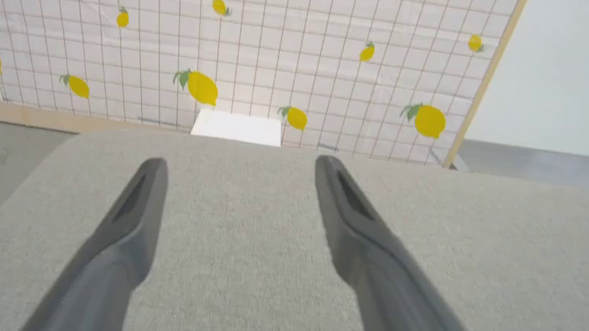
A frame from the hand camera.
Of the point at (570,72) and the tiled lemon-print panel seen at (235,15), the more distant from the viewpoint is the point at (570,72).
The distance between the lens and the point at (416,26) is 90.0 centimetres.
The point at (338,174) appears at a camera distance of 10.1 centimetres.
